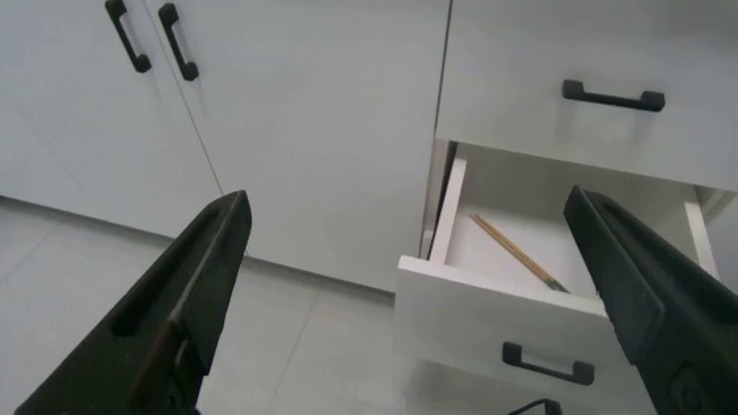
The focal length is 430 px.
Tell me: the spot at 333,198 or the spot at 47,280, which is nearer the camera?
spot at 333,198
What's the z-distance of the spot at 666,330 from the camera? Use cm. Digits only.
8.3
Depth-wise, which is further back, the spot at 58,83 or the spot at 0,250?
spot at 0,250
Distance, the spot at 666,330 to the spot at 47,280? Use cm. Digits only.
132.5
hey which is further back, the spot at 66,152 or the spot at 695,18
spot at 66,152
Taking depth into account, what's the distance between the spot at 333,198 and the spot at 695,18? Use cm. Digits only.
53.3
